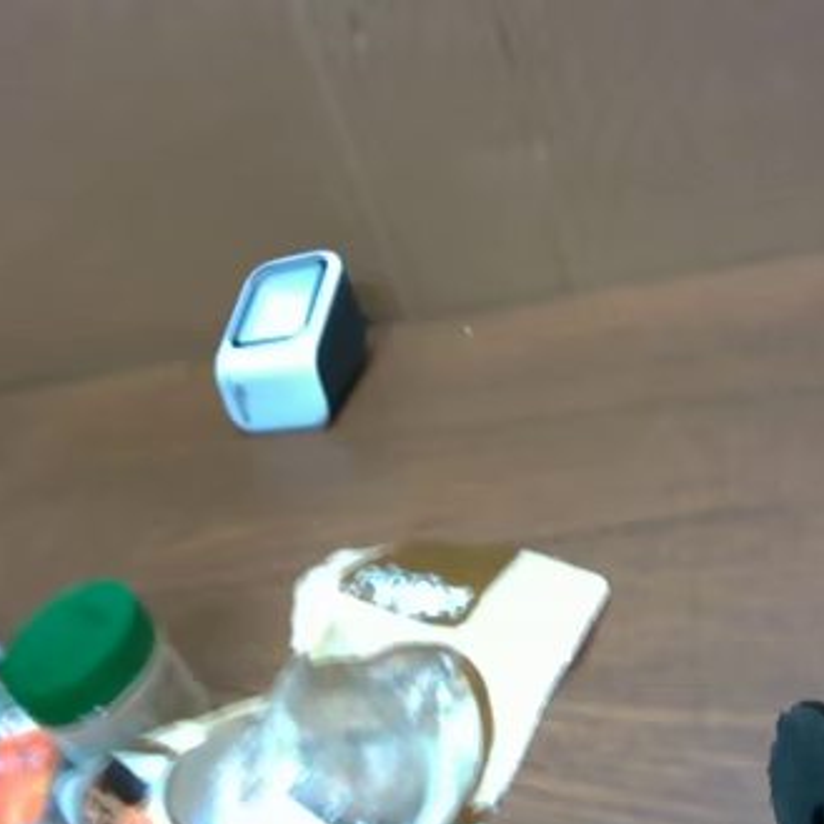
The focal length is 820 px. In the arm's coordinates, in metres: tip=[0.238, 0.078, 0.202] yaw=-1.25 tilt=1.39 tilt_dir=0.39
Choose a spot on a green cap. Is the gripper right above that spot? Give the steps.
Green cap: pixel (78, 652)
Where the gripper would land: below the image
Error right in the image ≈ -0.191 m
Error up in the image ≈ 0.175 m
Image right, in the arm's axes = (cos(yaw), sin(yaw)) = (cos(-1.25), sin(-1.25)) = (0.315, -0.949)
Image up, in the arm's axes = (-sin(yaw), cos(yaw)) = (0.949, 0.315)
Move = error right × image right + error up × image up = -0.191 × (0.315, -0.949) + 0.175 × (0.949, 0.315) = (0.106, 0.236) m
Target = tip + move = (0.238, 0.078) + (0.106, 0.236) = (0.344, 0.314) m
Distance to move = √(0.106² + 0.236²) = 0.259 m
Lined up (within 0.02 m)? 0.259 ≥ 0.02, so no
